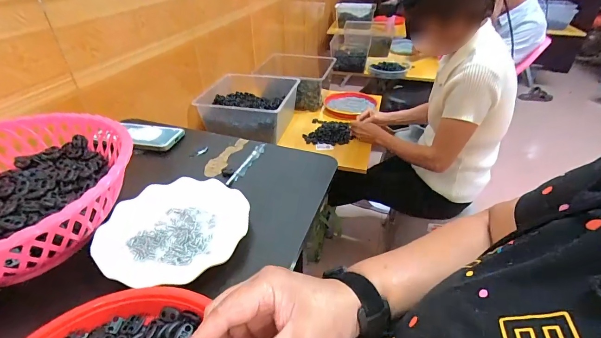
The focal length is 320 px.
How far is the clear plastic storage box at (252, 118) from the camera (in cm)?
119.4
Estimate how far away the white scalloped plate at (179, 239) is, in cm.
42.6
